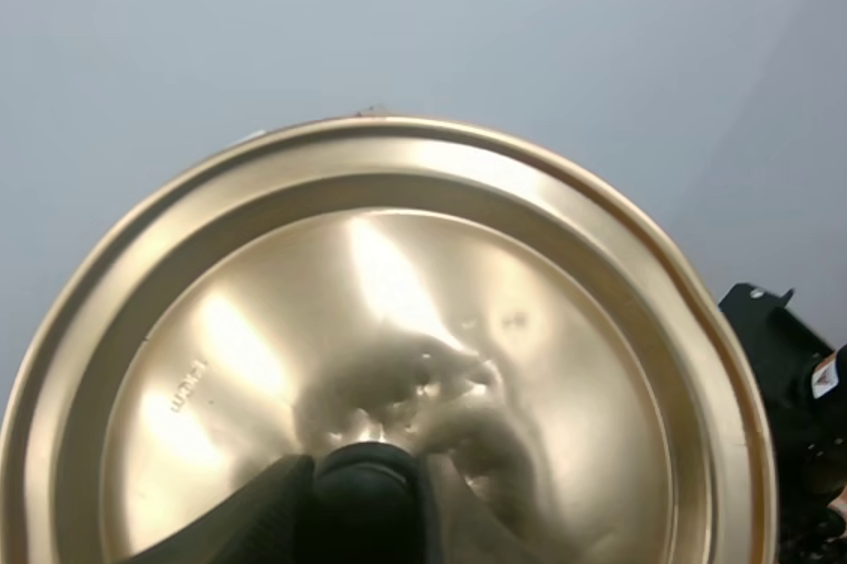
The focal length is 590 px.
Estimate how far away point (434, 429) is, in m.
0.14
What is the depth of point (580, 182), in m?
0.13
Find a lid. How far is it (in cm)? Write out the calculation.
Location: (428, 287)
Edges: (35, 338), (765, 429)
Size in pixels = sqrt((765 - 35)^2 + (429 - 338)^2) = 736 px
Physical size: about 16.6 cm
Distance from the camera = focal length * physical size / size in pixels = 590 * 16.6 / 736 = 13.3 cm
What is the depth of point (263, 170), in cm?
13.8
